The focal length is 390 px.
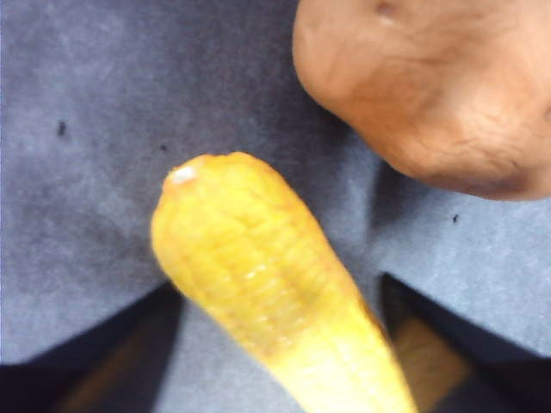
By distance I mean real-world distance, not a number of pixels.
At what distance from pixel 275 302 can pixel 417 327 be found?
0.124 feet

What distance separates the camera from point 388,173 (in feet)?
0.495

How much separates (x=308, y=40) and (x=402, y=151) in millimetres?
39

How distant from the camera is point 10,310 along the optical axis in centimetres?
12.0

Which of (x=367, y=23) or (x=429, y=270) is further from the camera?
(x=429, y=270)

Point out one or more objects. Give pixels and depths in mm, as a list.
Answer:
- corn cob [258, 284]: 99 mm

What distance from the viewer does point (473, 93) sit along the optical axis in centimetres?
9.2

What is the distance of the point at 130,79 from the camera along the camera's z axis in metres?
0.119

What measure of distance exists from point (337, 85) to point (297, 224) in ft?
0.128

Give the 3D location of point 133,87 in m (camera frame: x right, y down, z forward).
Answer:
(-0.045, -0.037, 0.120)

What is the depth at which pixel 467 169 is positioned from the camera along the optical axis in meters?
0.106

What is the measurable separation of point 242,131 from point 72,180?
0.055 meters

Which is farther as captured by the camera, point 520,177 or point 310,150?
point 310,150

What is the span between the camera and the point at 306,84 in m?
0.114

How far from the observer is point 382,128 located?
10.6 centimetres

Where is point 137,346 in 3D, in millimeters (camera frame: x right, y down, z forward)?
(-36, 34, 97)

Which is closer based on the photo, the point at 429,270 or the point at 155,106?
the point at 155,106

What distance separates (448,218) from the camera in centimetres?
16.3
